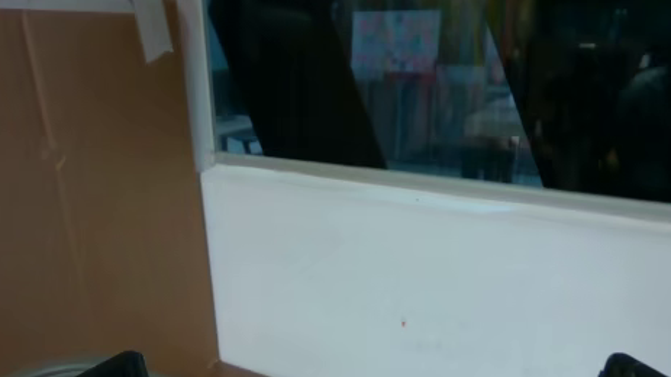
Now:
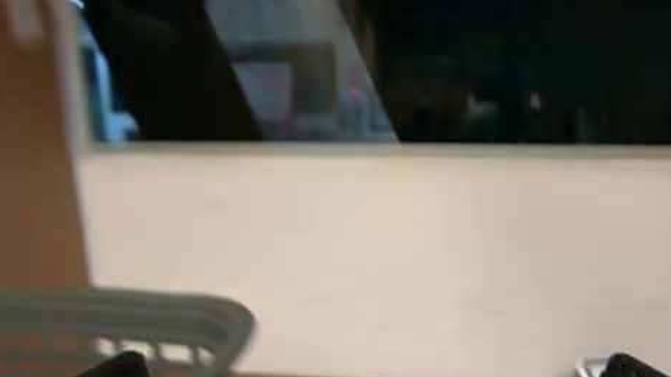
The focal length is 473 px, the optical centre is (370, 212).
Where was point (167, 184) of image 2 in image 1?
[284, 204]
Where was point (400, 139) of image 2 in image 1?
[541, 179]
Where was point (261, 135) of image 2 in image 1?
[383, 163]
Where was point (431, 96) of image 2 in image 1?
[594, 132]
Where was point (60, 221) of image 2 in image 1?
[186, 232]
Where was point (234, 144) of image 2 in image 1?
[353, 168]
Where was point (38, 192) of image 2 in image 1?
[166, 207]
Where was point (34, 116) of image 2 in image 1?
[163, 134]
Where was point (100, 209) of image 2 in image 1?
[223, 220]
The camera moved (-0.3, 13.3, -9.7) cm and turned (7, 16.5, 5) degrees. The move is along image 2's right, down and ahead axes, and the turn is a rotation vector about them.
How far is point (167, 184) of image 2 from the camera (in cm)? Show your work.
Match in image 1: (284, 204)
Lens distortion: small
Corrected for the turn = (284, 204) rotated by (-7, -16.5, -5) degrees = (132, 279)
Shift in y = 279 - 184 = 95 px
Pixels from centre = 279 - 212 = 67 px
Depth = (focal length * move down - pixels from centre * move ahead) / shift = (473 * 13.3 - 67 * (-9.7)) / 95 = (6290.9 - (-649.9)) / 95 = 6940.8 / 95 = 73.1 cm
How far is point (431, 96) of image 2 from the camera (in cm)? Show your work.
Match in image 1: (594, 132)
Lens distortion: small
Corrected for the turn = (594, 132) rotated by (-7, -16.5, -5) degrees = (437, 183)
Shift in y = 183 - 96 = 87 px
Pixels from centre = 183 - 212 = -29 px
Depth = (focal length * move down - pixels from centre * move ahead) / shift = (473 * 13.3 - (-29) * (-9.7)) / 87 = (6290.9 - 281.3) / 87 = 6009.6 / 87 = 69.1 cm
